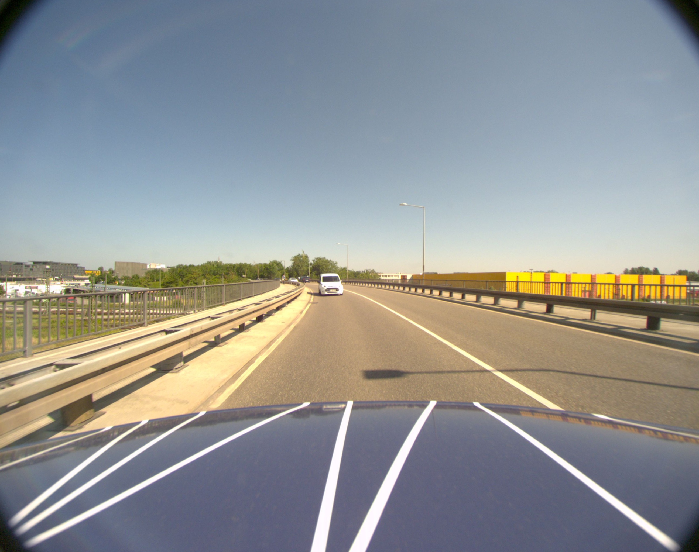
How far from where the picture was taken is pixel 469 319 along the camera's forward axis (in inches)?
361

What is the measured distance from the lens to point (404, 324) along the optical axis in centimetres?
845

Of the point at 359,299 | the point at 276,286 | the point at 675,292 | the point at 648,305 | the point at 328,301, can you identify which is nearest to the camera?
the point at 675,292

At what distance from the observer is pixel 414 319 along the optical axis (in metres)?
9.31

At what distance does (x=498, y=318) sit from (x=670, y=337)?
391 centimetres

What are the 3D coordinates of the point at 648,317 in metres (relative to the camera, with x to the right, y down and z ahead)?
(6.54, 0.85, 5.40)

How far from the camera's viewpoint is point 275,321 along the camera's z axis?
8.74 metres

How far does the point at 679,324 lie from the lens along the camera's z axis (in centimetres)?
498

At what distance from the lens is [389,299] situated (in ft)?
55.7

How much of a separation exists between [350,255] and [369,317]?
1728 inches

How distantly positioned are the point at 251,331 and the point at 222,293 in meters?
5.11

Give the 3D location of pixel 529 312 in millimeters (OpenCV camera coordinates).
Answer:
(7265, 1358, 9969)

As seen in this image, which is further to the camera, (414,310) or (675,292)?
(414,310)

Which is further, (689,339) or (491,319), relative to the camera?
(491,319)

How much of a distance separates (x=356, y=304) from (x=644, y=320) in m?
10.7

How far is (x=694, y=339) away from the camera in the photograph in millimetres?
5680

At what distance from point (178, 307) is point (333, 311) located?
19.6ft

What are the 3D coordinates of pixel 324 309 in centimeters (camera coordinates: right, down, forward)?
(-130, 154, 1234)

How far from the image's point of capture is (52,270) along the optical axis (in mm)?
58038

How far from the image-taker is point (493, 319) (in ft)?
29.5

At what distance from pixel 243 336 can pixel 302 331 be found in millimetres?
1760

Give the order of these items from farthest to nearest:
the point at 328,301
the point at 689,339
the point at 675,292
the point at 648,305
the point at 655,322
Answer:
the point at 328,301, the point at 648,305, the point at 675,292, the point at 689,339, the point at 655,322

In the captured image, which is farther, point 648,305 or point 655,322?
point 648,305
